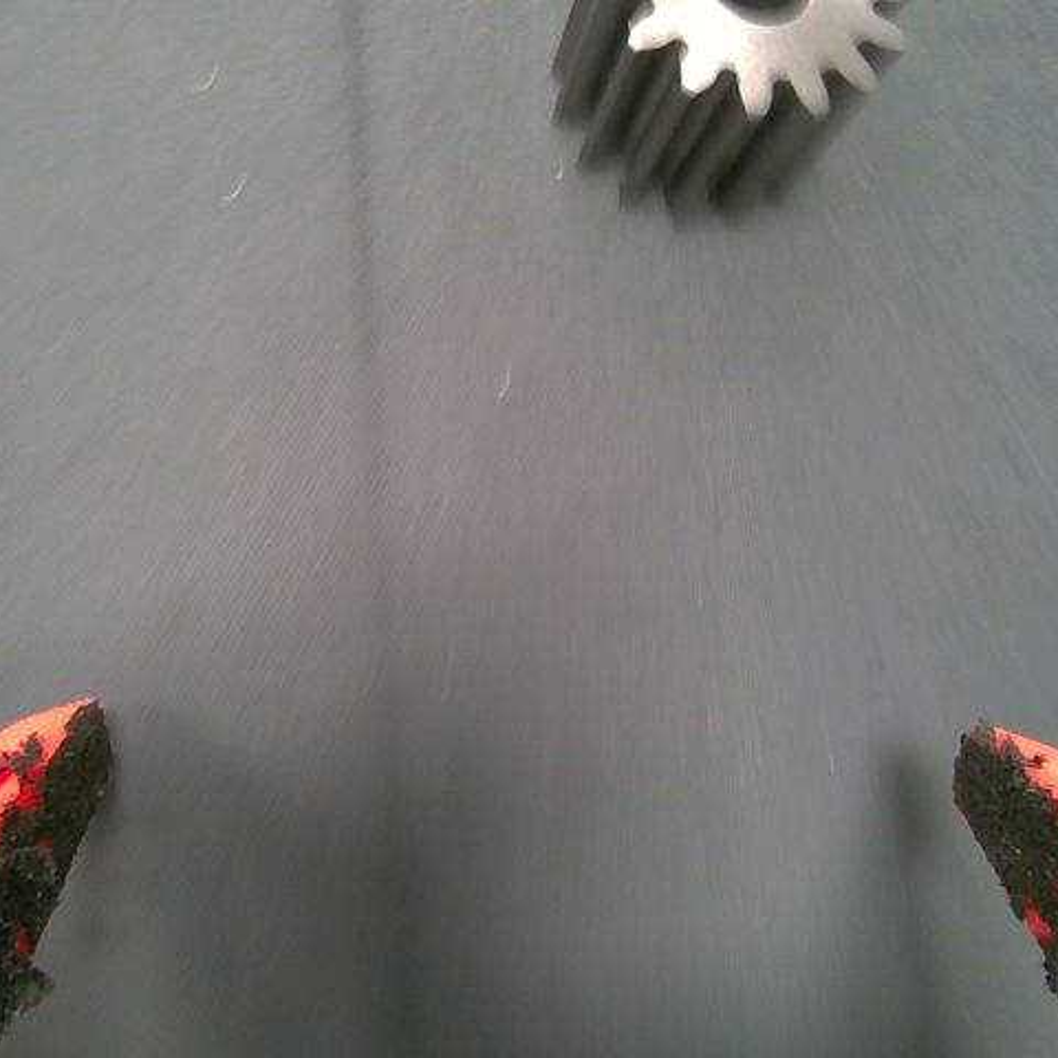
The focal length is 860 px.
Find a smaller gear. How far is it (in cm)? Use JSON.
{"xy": [726, 91], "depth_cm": 11.1}
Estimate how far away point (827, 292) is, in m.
0.134
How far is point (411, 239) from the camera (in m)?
0.125
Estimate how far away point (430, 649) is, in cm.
11.6
